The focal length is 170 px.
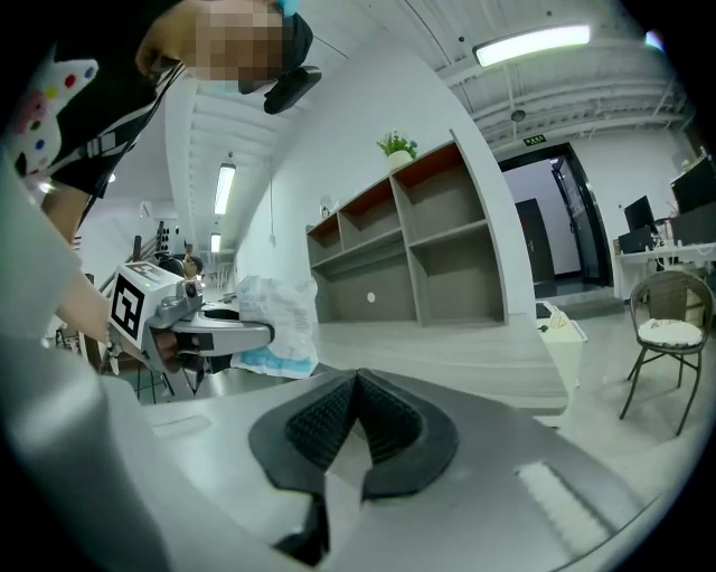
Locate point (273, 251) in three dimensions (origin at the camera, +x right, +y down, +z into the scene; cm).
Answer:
(-90.6, -34.4, 169.9)

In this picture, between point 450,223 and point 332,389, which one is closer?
point 332,389

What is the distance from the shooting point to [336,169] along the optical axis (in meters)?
0.92

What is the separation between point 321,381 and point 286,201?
1681 millimetres

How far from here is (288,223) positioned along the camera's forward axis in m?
1.40

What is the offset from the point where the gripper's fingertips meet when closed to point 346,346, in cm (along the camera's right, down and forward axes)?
(-2.4, 12.0, 33.9)

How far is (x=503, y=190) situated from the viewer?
386mm

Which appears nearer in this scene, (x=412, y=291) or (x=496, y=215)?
(x=496, y=215)

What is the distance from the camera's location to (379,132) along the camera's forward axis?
0.68 m

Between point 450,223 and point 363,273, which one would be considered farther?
point 363,273

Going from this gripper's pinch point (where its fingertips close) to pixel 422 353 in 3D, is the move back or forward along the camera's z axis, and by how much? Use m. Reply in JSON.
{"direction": "forward", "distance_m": 0.208}

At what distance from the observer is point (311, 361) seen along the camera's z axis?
0.570 ft

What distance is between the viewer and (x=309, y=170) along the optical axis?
3.704 feet

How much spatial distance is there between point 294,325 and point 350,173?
926mm

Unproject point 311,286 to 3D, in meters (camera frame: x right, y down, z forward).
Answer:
(-0.049, 0.003, 0.177)

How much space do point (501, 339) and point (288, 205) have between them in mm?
1680

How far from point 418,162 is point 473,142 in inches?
8.93

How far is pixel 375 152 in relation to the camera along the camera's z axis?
0.71 metres

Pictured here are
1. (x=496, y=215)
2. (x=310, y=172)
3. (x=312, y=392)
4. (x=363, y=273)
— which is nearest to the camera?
(x=312, y=392)

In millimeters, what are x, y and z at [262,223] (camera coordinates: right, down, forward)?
(-1241, -780, 1970)

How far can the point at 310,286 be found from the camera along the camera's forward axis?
0.18m

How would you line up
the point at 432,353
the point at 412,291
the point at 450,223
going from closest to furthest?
the point at 432,353 → the point at 450,223 → the point at 412,291

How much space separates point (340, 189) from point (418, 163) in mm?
533

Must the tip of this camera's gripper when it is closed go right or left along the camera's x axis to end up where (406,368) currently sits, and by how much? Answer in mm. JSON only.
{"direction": "right", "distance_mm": 91}

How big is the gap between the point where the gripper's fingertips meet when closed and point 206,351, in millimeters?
141

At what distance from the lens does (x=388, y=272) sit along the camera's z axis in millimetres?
723

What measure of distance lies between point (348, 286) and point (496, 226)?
70.8cm
